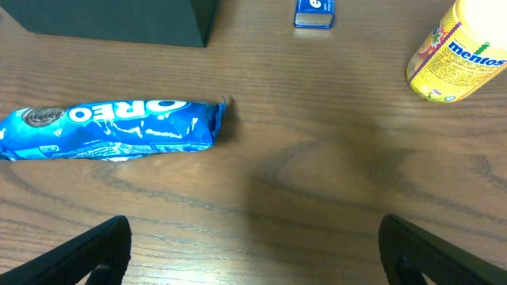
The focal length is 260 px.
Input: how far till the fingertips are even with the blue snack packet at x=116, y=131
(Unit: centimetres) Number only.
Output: 9.7
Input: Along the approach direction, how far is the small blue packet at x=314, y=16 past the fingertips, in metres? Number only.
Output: 0.208
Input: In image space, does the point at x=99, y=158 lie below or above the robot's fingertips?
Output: above
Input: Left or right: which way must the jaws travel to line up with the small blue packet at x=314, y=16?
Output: right
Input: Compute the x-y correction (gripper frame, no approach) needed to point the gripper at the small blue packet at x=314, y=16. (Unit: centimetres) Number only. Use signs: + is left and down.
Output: (-6.0, -7.9)
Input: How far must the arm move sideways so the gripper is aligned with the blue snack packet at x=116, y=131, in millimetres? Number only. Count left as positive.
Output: 97
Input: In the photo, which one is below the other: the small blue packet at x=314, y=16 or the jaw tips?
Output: the jaw tips
